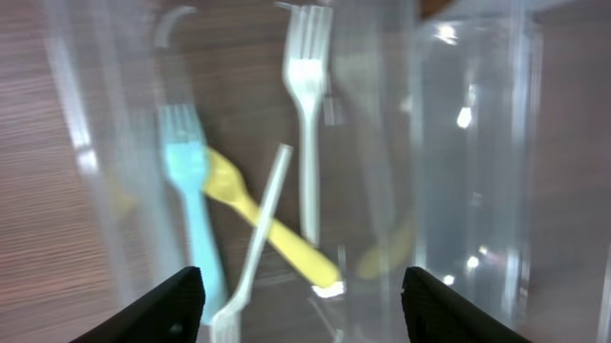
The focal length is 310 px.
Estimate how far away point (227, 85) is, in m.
0.21
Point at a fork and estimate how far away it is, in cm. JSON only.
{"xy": [183, 141], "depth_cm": 19.0}
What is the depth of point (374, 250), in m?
0.25
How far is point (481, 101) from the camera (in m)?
0.25
